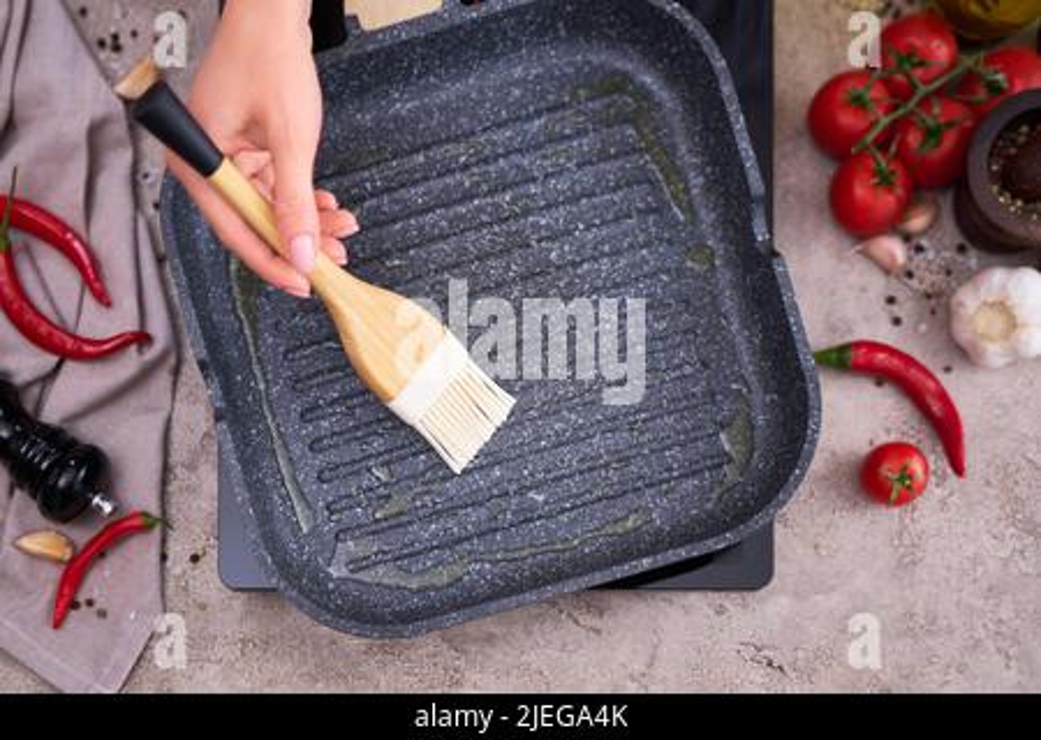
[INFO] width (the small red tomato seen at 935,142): 0.044 meters
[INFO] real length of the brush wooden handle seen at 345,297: 0.171 meters
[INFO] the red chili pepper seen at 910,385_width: 0.015 meters
